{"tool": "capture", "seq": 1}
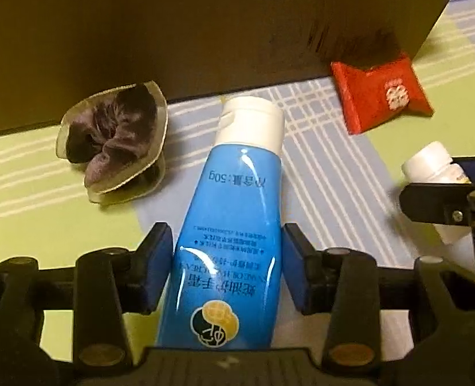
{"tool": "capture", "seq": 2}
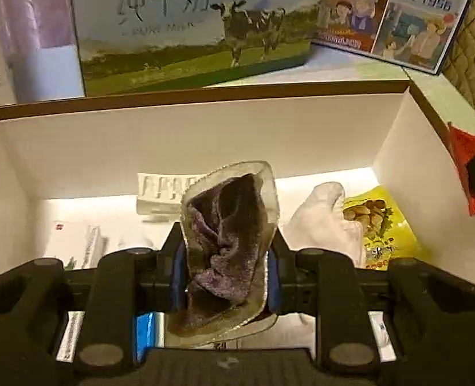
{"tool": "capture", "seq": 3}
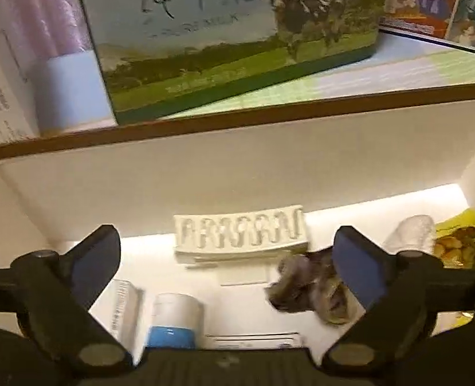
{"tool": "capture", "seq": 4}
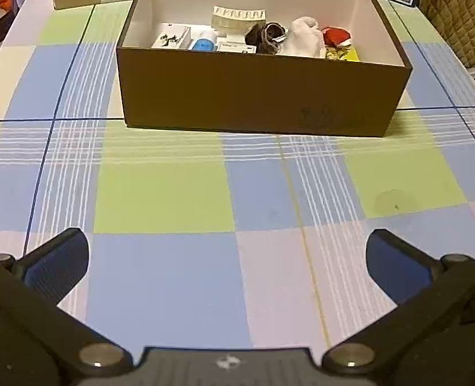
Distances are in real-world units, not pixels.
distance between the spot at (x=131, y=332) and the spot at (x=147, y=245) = 9.4 centimetres
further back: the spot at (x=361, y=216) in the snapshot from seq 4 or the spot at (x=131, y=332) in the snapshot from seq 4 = the spot at (x=361, y=216) in the snapshot from seq 4
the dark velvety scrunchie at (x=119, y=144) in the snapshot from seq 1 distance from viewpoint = 19.5 centimetres
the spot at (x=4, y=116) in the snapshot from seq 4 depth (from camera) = 51.5 centimetres
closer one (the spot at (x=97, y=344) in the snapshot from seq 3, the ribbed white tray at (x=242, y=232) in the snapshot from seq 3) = the spot at (x=97, y=344) in the snapshot from seq 3
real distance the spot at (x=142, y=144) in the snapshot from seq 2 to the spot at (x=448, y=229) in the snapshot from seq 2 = 25.5 centimetres
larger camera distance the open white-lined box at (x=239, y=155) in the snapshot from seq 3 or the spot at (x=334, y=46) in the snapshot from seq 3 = the spot at (x=334, y=46) in the snapshot from seq 3
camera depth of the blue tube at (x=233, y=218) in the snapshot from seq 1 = 15.1 centimetres
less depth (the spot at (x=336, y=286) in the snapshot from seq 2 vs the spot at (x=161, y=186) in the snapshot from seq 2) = the spot at (x=336, y=286) in the snapshot from seq 2
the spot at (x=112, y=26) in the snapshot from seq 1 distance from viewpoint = 18.2 centimetres
